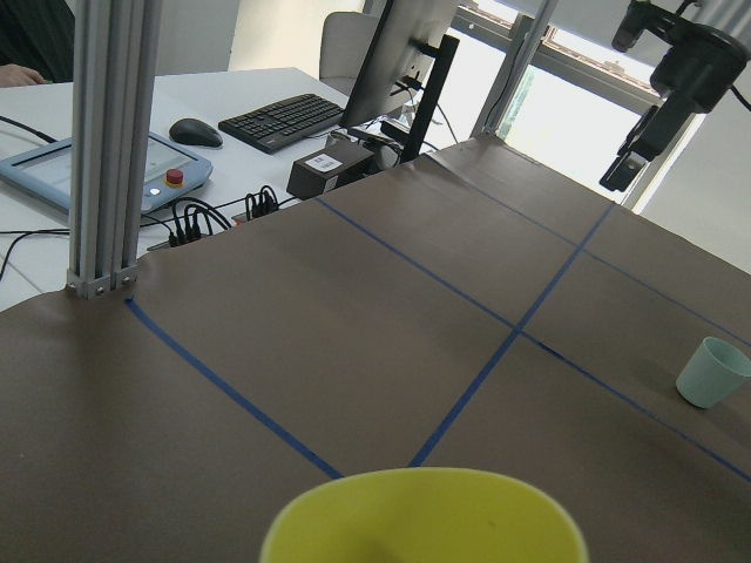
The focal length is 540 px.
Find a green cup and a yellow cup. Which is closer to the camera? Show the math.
Green cup: at (718, 368), depth ≈ 79.2 cm
Yellow cup: at (426, 515), depth ≈ 16.1 cm
Compare the depths: 16.1 < 79.2
Closer to the camera: yellow cup
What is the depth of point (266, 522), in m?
0.468
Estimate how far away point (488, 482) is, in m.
0.155
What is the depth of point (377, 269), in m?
0.847
